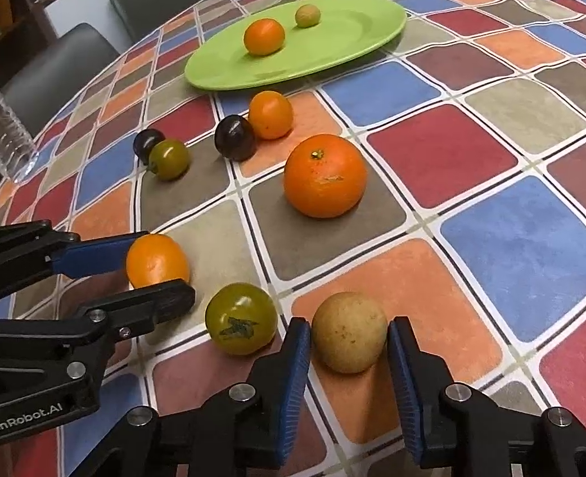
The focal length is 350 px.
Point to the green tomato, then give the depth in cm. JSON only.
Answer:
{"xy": [241, 319], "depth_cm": 12.6}

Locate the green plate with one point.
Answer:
(344, 43)

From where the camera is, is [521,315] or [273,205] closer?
[521,315]

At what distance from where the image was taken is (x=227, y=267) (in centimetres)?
16.9

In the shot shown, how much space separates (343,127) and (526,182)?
113mm

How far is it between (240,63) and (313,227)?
0.726 ft

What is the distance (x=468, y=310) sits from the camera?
12.2 centimetres

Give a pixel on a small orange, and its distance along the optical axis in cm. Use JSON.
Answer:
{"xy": [264, 37], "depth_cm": 28.0}

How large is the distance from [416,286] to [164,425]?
0.353 feet

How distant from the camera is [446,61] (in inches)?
8.94

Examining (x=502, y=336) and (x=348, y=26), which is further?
(x=348, y=26)

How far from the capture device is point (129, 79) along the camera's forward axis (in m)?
0.418

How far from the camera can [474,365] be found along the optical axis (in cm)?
11.0

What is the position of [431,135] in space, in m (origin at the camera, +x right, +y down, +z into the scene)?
(0.079, -0.060, 0.183)

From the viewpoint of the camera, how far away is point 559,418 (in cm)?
5.6

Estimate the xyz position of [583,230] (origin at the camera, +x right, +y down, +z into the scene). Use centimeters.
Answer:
(13.5, -0.3, 12.1)

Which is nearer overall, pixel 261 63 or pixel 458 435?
pixel 458 435

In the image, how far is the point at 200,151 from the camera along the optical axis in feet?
0.777

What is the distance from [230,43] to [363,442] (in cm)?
37.6

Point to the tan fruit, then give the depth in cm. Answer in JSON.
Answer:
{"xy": [350, 333], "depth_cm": 11.2}

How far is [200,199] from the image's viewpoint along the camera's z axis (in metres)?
0.206
